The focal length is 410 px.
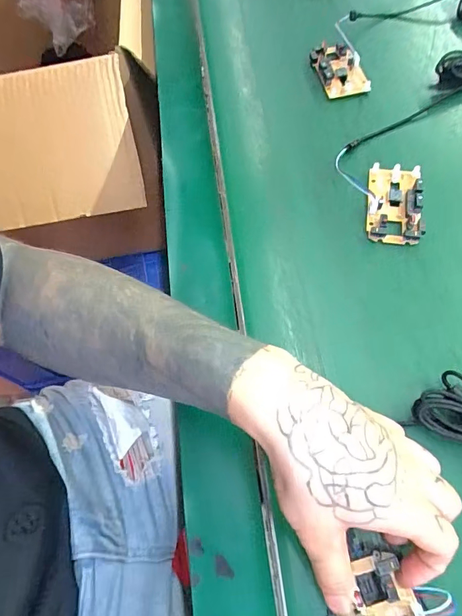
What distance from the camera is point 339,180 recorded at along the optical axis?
0.386m

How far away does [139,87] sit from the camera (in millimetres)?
531

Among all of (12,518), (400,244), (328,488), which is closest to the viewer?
(328,488)

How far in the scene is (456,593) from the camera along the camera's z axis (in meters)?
0.248

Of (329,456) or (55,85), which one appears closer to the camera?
(329,456)

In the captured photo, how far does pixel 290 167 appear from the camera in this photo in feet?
1.342

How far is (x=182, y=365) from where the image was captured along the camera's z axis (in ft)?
0.730

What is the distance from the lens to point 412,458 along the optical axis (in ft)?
0.733

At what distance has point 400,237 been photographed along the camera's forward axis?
34.8cm

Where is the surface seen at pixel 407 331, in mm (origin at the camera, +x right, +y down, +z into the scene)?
(135, 18, 315)

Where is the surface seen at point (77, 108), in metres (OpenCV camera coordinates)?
(-0.182, -0.236, 0.488)

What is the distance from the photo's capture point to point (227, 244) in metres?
0.362

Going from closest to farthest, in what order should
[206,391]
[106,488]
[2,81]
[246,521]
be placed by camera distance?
[206,391] → [246,521] → [106,488] → [2,81]

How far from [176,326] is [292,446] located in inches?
3.67

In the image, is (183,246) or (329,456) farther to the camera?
(183,246)

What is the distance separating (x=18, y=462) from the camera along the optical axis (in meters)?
0.343

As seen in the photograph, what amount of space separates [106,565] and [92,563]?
17 mm

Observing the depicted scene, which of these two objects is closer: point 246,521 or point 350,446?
point 350,446

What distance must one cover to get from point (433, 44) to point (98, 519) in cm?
60.6

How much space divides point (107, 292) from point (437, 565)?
0.246m

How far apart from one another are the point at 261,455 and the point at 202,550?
6.8cm

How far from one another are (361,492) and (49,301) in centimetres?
20.8

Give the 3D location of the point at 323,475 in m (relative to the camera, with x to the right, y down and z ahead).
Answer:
(0.044, 0.079, 0.195)
